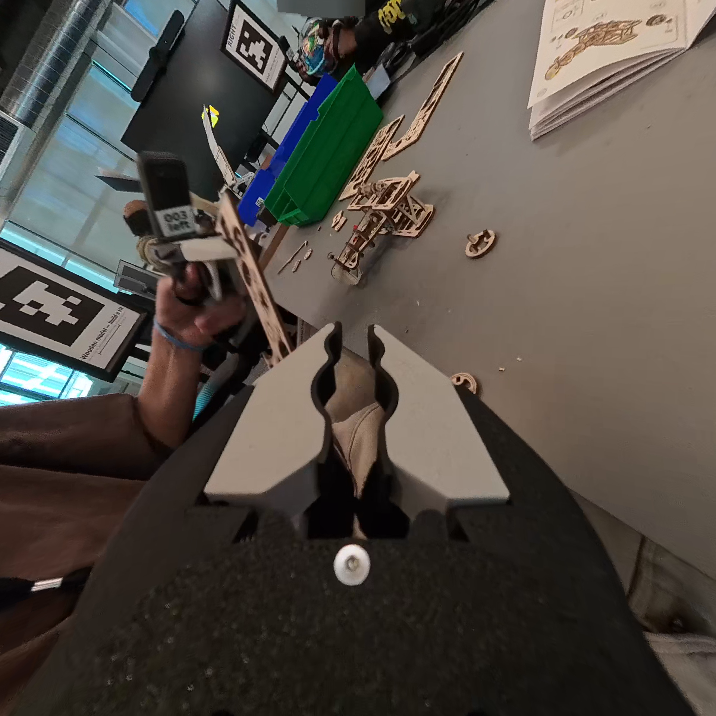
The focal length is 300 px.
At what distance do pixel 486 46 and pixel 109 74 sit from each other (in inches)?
224.46

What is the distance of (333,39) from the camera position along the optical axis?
906 mm

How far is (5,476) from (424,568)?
40.7 centimetres

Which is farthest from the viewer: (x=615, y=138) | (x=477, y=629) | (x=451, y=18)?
(x=451, y=18)

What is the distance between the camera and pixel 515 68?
0.334 metres

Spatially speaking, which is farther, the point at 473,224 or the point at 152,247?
the point at 152,247

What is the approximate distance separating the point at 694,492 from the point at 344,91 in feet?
2.522

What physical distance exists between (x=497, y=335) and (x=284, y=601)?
0.634ft

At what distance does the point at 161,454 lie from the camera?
1.351 ft

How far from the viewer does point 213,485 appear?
0.217 feet

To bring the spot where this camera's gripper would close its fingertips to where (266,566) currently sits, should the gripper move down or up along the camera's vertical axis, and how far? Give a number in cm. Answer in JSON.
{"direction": "down", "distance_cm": 4.9}

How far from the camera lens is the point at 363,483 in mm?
237

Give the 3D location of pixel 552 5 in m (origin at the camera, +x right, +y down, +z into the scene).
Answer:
(0.168, -0.306, 0.261)

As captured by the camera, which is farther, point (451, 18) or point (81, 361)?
point (81, 361)

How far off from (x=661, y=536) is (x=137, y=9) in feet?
20.867

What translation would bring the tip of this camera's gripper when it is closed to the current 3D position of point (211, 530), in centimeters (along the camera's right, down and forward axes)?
(-2.8, 4.9, -9.4)

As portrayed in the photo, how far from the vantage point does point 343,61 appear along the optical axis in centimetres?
96.5

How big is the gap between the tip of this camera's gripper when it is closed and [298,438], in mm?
85

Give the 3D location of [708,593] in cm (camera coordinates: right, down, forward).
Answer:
(11.7, 7.9, 10.0)

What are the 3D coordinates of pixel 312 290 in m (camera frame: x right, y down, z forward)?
(-0.078, -0.115, 0.512)

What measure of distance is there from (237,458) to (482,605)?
0.185 ft

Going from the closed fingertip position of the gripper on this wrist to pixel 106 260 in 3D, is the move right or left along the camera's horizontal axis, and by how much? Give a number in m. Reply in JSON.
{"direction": "left", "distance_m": 3.644}

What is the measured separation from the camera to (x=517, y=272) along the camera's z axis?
0.690 feet

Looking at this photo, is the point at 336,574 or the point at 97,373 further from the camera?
the point at 97,373

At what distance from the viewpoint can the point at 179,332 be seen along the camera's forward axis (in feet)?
1.215

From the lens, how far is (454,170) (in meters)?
0.335

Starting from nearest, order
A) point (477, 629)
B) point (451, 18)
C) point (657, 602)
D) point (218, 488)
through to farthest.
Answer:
point (477, 629) < point (218, 488) < point (657, 602) < point (451, 18)
